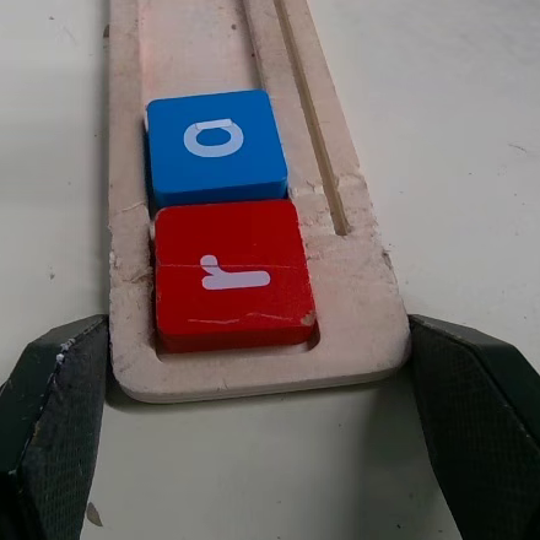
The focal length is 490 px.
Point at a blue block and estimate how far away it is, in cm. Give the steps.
Location: (216, 152)
Endpoints: (149, 153), (280, 143)
Size in the image = sqrt((280 - 149)^2 + (153 - 143)^2) = 131 px
Real size: about 2.9 cm
Distance = focal length * real size / size in the image = 490 * 2.9 / 131 = 10.8 cm
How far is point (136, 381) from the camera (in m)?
0.09
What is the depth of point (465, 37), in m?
0.14
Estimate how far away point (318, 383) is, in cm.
9.2
